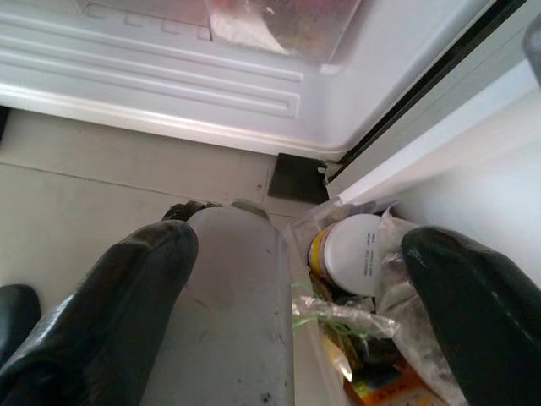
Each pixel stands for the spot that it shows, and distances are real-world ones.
distance the spot at (245, 88) to the spot at (347, 98): 14.2 centimetres
range to the spot at (18, 143): 53.1 centimetres
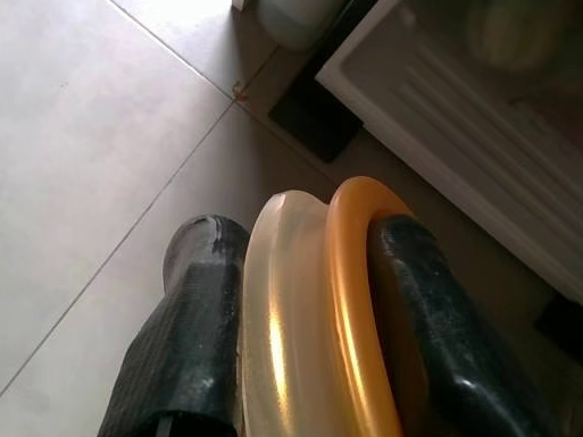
distance the orange lid at pixel (357, 336) to the spot at (579, 217): 73.5 centimetres
range to the orange lid at pixel (357, 336): 6.4 centimetres
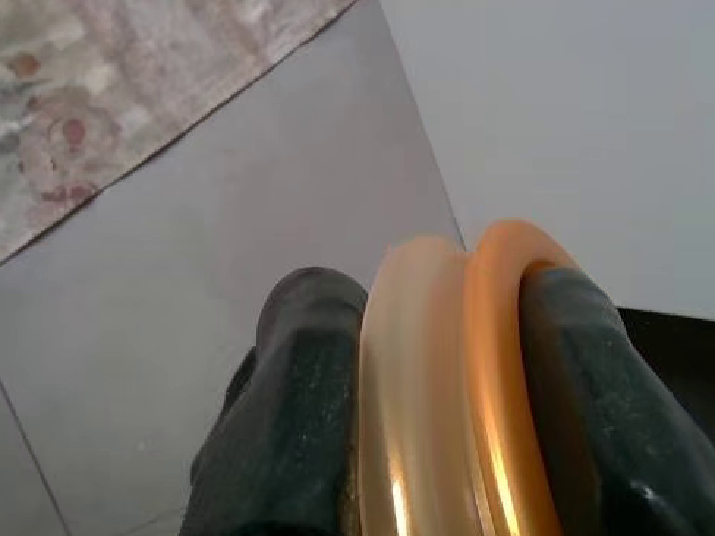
distance the orange lid at pixel (462, 410) to the spot at (431, 462): 0.7 centimetres
range to the orange lid at pixel (462, 410): 6.8 centimetres
